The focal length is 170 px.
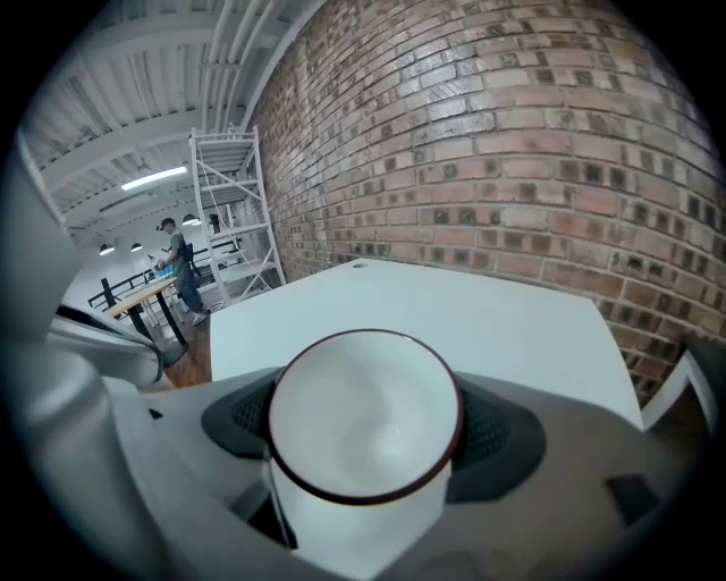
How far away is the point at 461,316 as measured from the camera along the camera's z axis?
289mm

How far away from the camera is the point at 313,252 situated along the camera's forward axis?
108.9cm

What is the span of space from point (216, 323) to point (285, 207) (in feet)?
3.711

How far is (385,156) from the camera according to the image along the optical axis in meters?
0.501

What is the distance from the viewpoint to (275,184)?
1212 mm

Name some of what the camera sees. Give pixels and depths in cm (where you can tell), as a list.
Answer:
- cup (361,482)
- worktop (499,318): 26.2 cm

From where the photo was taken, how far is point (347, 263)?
27.18 inches

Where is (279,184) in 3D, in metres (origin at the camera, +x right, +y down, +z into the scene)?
(-0.667, -0.810, 1.143)

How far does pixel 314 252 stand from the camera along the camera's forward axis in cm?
107.5

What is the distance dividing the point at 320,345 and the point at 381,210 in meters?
0.612

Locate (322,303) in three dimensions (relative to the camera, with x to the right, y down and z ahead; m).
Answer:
(-0.100, 0.039, 0.402)

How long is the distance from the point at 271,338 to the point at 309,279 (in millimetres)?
300

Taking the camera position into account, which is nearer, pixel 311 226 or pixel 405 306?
pixel 405 306

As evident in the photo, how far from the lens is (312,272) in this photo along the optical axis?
120.2 cm

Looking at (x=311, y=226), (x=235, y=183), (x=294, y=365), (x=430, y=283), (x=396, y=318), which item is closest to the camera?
(x=294, y=365)

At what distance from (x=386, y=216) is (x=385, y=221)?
0.022 m

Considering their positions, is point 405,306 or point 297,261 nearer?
point 405,306

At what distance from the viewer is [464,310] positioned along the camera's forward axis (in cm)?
30.3
